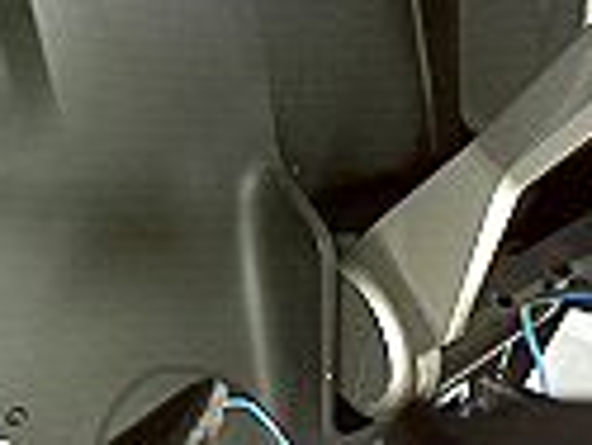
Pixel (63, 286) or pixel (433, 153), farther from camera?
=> pixel (433, 153)
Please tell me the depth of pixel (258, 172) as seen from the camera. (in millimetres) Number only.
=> 262
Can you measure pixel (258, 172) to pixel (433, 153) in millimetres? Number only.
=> 198
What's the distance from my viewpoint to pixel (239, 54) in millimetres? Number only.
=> 246
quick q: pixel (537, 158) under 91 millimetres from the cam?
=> nope
